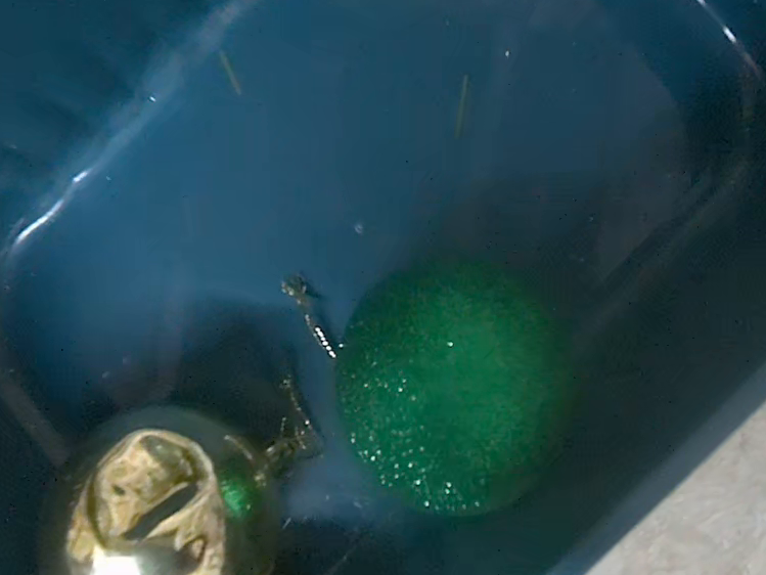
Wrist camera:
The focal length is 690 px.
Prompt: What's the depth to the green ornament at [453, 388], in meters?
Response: 0.15 meters

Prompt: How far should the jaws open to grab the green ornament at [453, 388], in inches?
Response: 2 inches

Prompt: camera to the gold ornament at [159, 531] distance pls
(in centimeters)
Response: 15 centimeters

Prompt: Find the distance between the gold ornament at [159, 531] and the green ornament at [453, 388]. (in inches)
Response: 3 inches

